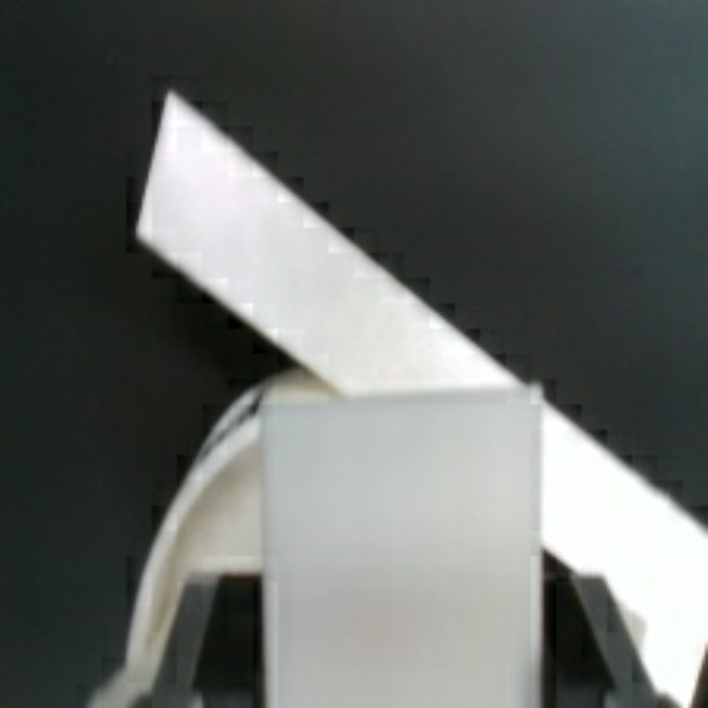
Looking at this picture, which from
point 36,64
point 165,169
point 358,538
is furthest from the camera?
point 36,64

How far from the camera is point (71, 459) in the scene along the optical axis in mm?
154

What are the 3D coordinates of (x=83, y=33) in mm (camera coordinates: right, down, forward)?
(-78, -50, 143)

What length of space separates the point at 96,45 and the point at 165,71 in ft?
0.064

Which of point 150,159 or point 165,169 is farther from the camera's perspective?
point 150,159

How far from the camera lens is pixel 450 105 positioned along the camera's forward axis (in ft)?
0.507

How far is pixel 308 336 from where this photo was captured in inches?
4.98

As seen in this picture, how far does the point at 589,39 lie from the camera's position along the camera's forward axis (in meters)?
0.157

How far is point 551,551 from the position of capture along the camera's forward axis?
139 millimetres

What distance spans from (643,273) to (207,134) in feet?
0.455

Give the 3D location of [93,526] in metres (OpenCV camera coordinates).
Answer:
(-0.083, 0.031, 0.156)

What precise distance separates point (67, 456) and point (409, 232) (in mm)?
112

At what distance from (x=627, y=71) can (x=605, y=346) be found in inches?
1.96

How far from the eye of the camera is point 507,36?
0.154 meters

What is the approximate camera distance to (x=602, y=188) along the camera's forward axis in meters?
0.161

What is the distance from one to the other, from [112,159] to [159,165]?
0.038 meters

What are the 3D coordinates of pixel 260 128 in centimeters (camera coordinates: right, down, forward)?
(-3.0, -3.7, 15.0)

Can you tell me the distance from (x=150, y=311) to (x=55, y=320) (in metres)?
0.027

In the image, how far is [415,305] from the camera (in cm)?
12.8

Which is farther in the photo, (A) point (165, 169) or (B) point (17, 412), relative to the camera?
(B) point (17, 412)

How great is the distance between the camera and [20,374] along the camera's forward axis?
0.492 feet

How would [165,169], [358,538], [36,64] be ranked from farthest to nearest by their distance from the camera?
[36,64] > [165,169] > [358,538]
